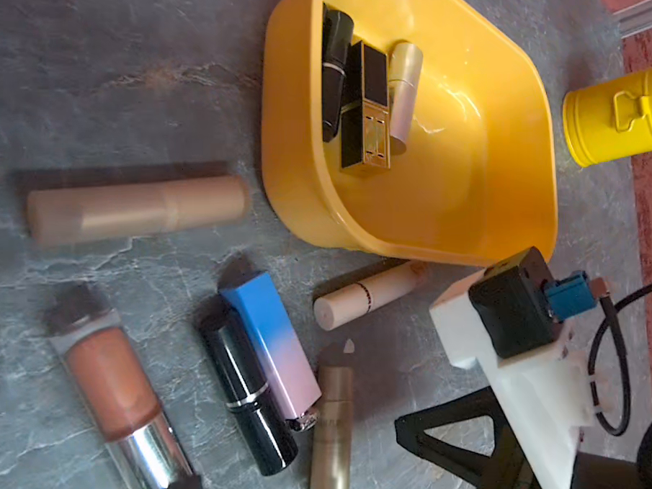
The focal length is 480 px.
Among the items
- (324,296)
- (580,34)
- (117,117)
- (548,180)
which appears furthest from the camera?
(580,34)

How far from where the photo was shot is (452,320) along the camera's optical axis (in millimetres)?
188

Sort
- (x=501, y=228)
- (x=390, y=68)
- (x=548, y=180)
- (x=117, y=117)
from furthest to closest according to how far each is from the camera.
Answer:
(x=501, y=228) → (x=548, y=180) → (x=390, y=68) → (x=117, y=117)

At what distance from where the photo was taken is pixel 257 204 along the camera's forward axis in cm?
27.7

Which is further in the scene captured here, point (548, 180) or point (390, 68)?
point (548, 180)

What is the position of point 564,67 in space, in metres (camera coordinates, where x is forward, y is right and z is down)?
(0.561, 0.302, -0.211)

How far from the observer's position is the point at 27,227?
0.216 m

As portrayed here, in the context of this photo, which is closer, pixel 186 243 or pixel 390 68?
pixel 186 243

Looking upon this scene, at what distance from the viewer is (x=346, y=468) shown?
276mm

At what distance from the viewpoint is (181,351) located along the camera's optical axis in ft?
0.808

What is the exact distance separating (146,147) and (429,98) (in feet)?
0.701

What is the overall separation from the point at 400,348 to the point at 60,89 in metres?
0.229

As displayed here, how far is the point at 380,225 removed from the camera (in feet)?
1.073

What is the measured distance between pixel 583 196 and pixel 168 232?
50.7 cm

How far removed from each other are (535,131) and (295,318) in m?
0.248

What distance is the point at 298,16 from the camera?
239 millimetres

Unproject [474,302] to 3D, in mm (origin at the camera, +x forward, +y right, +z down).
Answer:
(181, 58, 21)

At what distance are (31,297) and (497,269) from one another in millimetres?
178

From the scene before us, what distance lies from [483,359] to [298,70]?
14.8 cm

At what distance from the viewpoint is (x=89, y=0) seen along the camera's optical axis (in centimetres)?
23.6

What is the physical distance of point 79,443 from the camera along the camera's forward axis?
8.62 inches

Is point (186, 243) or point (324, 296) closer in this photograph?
point (186, 243)

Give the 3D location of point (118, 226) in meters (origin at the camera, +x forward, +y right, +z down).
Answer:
(0.221, -0.080, -0.007)
